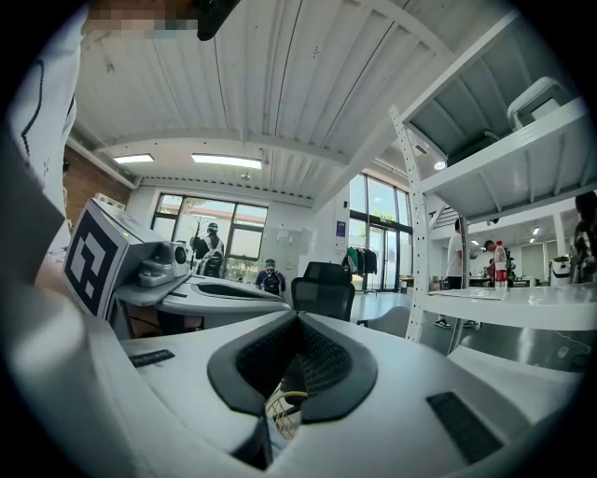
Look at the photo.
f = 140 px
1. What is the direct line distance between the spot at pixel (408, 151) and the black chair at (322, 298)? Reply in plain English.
Estimated: 1.07m.
